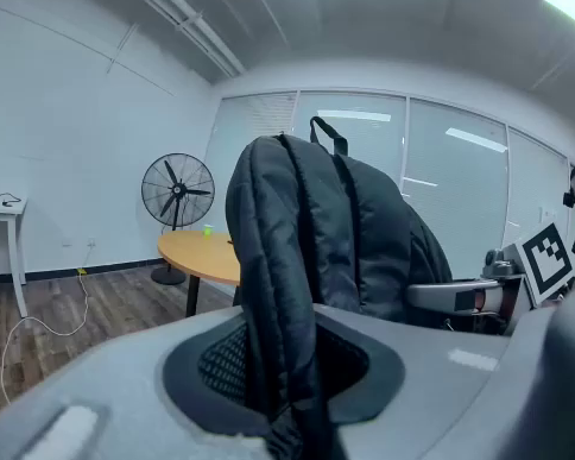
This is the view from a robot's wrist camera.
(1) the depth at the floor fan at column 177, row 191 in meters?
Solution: 1.60 metres
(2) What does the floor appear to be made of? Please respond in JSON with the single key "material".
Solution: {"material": "wood or wood-look planks"}
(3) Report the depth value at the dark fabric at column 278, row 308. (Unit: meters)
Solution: 0.09 metres
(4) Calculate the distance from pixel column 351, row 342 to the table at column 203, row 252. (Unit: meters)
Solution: 1.05 metres
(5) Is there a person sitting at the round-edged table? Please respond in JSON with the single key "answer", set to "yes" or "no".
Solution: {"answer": "no"}
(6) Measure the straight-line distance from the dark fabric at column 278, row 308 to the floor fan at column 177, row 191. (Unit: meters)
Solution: 1.91 metres
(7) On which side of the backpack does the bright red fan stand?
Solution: The fan stands to the left of the backpack, but it is black rather than bright red.
